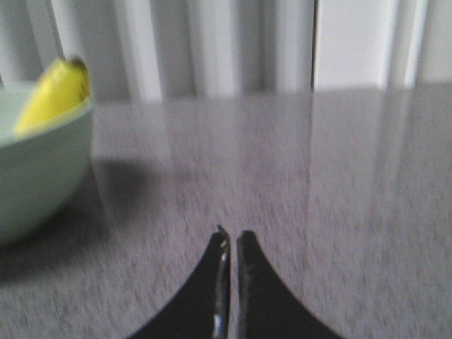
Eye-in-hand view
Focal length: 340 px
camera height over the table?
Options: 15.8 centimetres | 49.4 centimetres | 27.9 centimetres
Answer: 15.8 centimetres
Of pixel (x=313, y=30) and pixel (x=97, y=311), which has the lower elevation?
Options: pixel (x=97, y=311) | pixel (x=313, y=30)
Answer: pixel (x=97, y=311)
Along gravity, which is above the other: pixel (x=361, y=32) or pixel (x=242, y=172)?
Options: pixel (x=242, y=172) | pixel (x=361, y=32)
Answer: pixel (x=361, y=32)
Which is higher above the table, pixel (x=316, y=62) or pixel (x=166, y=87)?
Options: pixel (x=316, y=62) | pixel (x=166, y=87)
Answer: pixel (x=316, y=62)
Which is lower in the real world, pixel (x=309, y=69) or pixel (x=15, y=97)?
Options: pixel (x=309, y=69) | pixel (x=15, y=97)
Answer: pixel (x=309, y=69)
